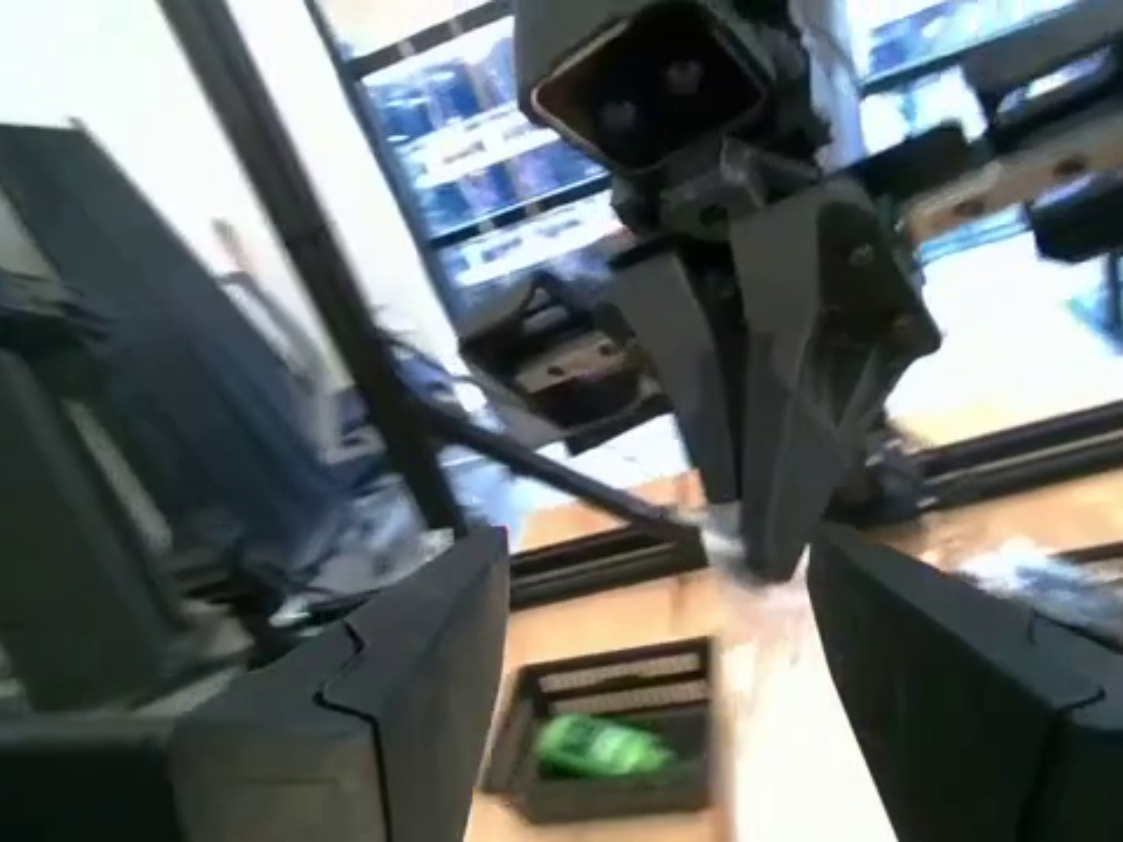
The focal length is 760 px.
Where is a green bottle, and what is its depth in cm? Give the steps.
Position in the image: (593, 747)
Edges: (598, 777), (612, 722)
Size in pixels = √((612 − 598)² + (777 − 722)²) = 57 px
Physical size ≈ 3.6 cm
Distance = focal length × physical size / size in pixels = 760 × 3.6 / 57 = 48.0 cm
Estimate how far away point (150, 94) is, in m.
3.089
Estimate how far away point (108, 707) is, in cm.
251.3
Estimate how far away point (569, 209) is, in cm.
364.8
